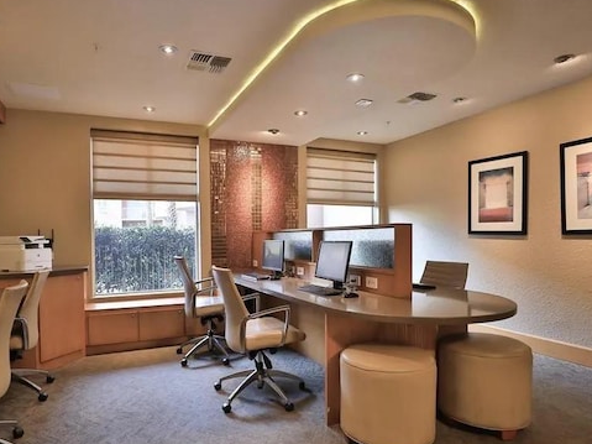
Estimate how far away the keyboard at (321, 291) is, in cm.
297.7
